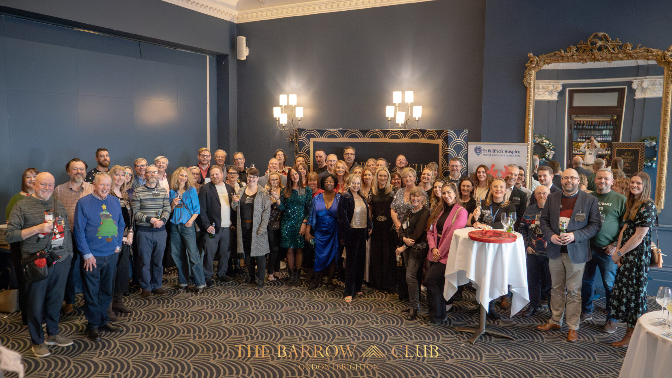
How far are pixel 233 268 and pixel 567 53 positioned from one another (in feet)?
17.6

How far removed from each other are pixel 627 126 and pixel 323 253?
4.24 meters

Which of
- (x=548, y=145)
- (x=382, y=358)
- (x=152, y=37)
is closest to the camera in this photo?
(x=382, y=358)

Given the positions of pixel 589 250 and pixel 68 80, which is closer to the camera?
pixel 589 250

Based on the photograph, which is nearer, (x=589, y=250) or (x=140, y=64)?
(x=589, y=250)

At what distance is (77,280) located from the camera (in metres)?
4.84

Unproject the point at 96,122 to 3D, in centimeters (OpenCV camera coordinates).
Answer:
(-378, -105, 710)

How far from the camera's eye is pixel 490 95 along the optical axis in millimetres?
6723

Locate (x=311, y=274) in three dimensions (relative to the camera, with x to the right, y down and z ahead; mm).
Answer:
(-325, 1122, 5910)

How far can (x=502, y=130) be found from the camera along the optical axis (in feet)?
22.0

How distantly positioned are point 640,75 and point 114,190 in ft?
21.2

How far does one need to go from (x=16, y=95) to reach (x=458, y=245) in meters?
6.17

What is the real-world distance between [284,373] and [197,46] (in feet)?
21.8

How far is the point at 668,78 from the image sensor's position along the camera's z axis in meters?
5.67

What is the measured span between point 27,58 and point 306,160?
13.6 ft

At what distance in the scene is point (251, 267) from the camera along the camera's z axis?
553cm

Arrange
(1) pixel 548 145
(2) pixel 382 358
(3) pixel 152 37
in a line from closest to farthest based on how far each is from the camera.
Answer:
1. (2) pixel 382 358
2. (1) pixel 548 145
3. (3) pixel 152 37

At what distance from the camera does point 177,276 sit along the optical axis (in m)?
5.92

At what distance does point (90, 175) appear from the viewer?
18.3 feet

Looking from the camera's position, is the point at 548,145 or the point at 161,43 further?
the point at 161,43

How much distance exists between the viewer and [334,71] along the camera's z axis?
8.37 metres

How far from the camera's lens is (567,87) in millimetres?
6195

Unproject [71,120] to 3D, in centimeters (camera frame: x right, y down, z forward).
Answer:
(-399, -104, 678)
